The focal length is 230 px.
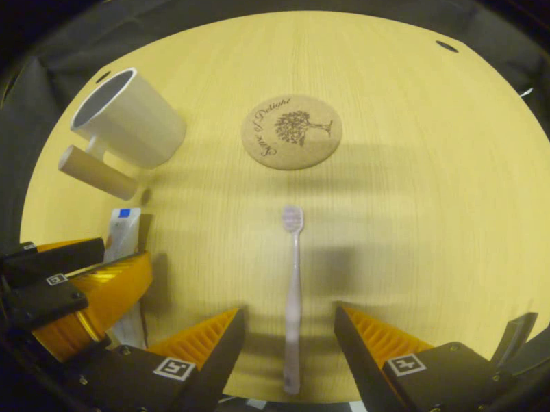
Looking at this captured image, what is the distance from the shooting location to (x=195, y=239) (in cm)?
17.3

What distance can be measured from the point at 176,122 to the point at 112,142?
0.224 ft

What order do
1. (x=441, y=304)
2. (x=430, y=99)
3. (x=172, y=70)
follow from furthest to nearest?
(x=172, y=70)
(x=430, y=99)
(x=441, y=304)

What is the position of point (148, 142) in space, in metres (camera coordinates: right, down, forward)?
(-0.112, -0.065, 0.164)

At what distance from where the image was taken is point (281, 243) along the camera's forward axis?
0.533 feet

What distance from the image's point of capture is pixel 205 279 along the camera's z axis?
0.538ft

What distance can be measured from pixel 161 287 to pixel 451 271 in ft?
0.842

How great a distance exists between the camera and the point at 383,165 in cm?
16.5

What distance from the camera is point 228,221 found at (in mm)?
173

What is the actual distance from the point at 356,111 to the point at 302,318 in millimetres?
210

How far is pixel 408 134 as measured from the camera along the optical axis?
168 mm

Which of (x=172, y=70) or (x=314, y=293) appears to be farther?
(x=172, y=70)

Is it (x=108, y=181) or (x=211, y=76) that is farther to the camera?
(x=211, y=76)

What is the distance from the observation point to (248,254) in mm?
164

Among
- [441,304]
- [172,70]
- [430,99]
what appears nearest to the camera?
[441,304]

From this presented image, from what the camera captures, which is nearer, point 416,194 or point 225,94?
point 416,194

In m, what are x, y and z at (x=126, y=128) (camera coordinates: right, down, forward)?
(-0.116, -0.070, 0.132)

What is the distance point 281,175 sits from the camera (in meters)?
0.175

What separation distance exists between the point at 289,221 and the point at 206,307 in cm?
10.7

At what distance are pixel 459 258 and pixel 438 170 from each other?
0.302 ft

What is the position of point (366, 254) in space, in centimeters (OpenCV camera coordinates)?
(6.9, 4.0, 15.0)

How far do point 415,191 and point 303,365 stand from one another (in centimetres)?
18.9

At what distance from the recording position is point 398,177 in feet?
0.526
